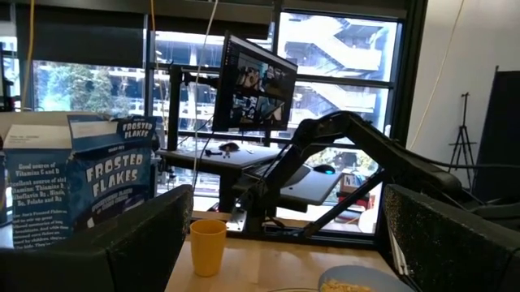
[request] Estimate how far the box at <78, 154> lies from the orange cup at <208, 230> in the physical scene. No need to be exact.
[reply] 0.34 m
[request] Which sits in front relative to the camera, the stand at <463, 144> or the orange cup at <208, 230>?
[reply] The orange cup
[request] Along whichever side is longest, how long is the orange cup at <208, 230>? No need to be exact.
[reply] 0.12 m
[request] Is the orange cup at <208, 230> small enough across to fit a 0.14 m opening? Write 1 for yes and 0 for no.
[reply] 1
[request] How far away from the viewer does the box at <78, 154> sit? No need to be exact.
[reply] 0.31 m
